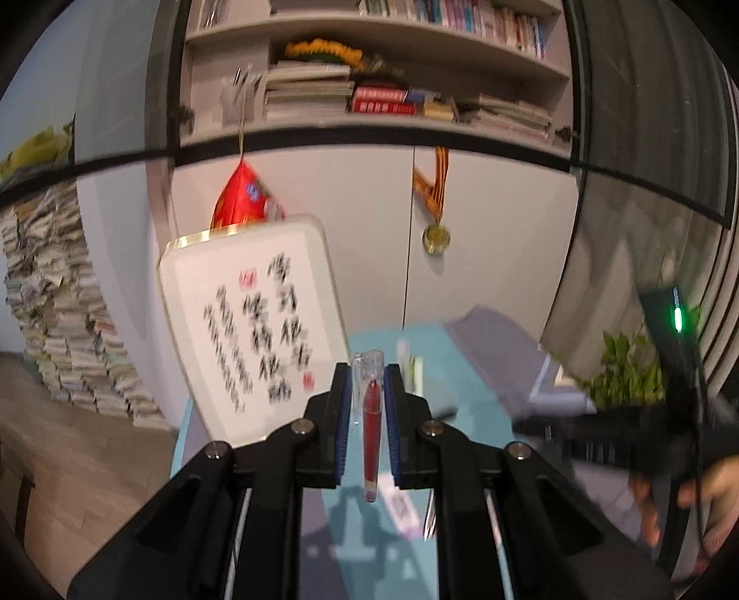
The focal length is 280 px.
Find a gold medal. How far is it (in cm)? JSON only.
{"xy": [437, 238], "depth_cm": 61.6}
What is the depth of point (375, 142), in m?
0.519
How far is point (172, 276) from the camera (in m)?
0.242
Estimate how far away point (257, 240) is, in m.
0.284
